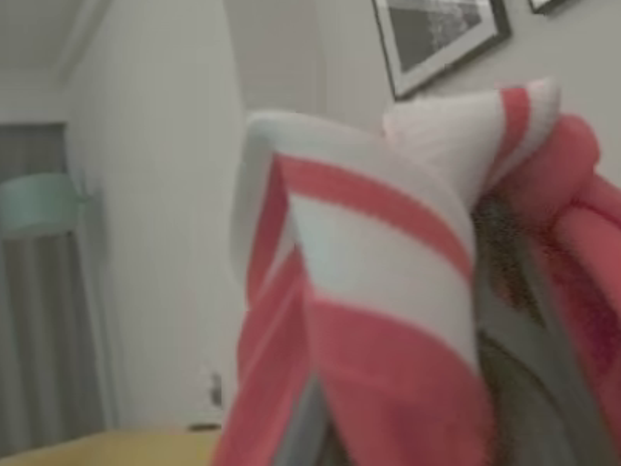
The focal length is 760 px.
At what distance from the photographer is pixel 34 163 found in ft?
12.262

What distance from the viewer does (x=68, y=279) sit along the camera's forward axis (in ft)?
12.127

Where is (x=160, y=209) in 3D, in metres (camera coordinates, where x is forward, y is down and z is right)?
(2.642, -0.084, -0.487)

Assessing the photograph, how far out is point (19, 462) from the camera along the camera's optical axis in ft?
8.756

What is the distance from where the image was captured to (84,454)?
8.706 feet

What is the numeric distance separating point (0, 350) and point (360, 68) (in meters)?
2.294

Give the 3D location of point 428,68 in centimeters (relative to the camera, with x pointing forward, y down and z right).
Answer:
(164.9, -36.7, 26.1)

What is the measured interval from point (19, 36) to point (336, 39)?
75.25 inches

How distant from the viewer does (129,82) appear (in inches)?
111.99

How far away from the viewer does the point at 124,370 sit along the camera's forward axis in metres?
3.183

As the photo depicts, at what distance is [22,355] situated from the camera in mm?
3548

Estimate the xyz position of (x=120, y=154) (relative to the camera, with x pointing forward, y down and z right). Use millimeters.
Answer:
(3022, -308, -710)

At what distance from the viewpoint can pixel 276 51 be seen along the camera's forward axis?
6.737 ft

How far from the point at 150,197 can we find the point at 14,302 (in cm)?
119.8

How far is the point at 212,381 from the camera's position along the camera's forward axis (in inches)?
93.22
